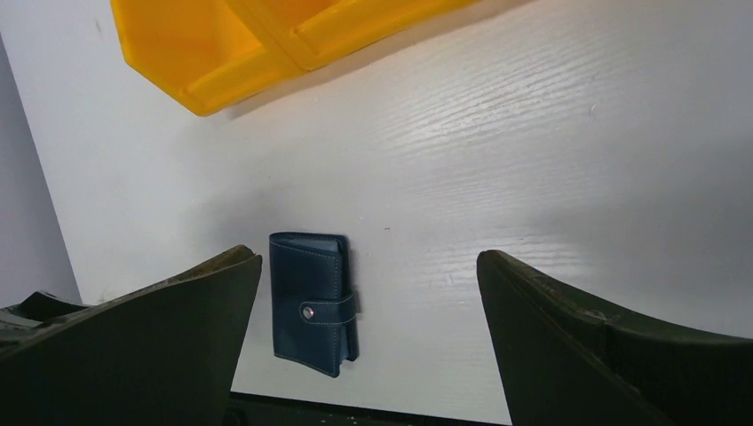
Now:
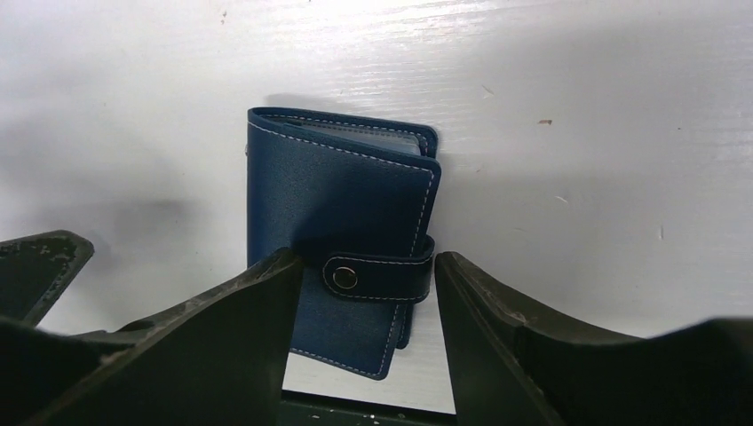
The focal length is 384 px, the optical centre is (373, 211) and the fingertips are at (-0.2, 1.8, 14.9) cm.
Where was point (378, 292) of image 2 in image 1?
[324, 320]
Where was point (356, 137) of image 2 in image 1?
[311, 243]
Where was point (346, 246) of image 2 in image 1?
[308, 296]
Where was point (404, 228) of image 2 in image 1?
[331, 285]
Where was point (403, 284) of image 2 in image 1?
[335, 314]
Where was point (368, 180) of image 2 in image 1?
[313, 264]
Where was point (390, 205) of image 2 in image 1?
[321, 273]
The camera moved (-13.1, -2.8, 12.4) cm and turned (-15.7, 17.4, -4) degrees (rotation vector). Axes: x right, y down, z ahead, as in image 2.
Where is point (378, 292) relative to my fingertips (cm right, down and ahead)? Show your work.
Match in image 1: (324, 320)
Lens distortion: small
With the camera's turn undone = (324, 320) rotated by (15.7, -17.4, 4) degrees = (196, 208)
Disparity in x = 196 - 378 = -182 px
Pixels from centre = 196 - 373 = -177 px
Depth = (focal length * move right - pixels from centre * move ahead) / disparity = (384 * (-13.1) - (-177) * 12.4) / (-182) = (-5030.4 - (-2194.8)) / (-182) = -2835.6 / (-182) = 15.6 cm
Right of the camera = (x - centre x) * depth / focal length = (378 - 373) * 15.6 / 384 = 0.2 cm
Down from the camera = (y - centre y) * depth / focal length = (292 - 211) * 15.6 / 384 = 3.3 cm
Offset = (right, down, depth) - fingertips = (0.2, 3.3, 15.6) - (-0.2, 1.8, 14.9) = (0.4, 1.5, 0.7) cm
If I closed now, would that point be between the fingertips? maybe
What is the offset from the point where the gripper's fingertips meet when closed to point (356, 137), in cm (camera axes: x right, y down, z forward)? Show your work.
Match in image 1: (311, 243)
Lens distortion: small
With the camera's turn undone = (311, 243) rotated by (15.7, -17.4, 4) degrees = (179, 124)
Disparity in x = 179 - 356 = -177 px
Pixels from centre = 179 - 373 = -194 px
Depth = (focal length * move right - pixels from centre * move ahead) / disparity = (384 * (-13.1) - (-194) * 12.4) / (-177) = (-5030.4 - (-2405.6)) / (-177) = -2624.8 / (-177) = 14.8 cm
Right of the camera = (x - centre x) * depth / focal length = (356 - 373) * 14.8 / 384 = -0.7 cm
Down from the camera = (y - centre y) * depth / focal length = (137 - 211) * 14.8 / 384 = -2.9 cm
Offset = (right, down, depth) - fingertips = (-0.7, -2.9, 14.8) - (-0.2, 1.8, 14.9) = (-0.5, -4.7, -0.1) cm
If I closed now, would that point be between the fingertips? no
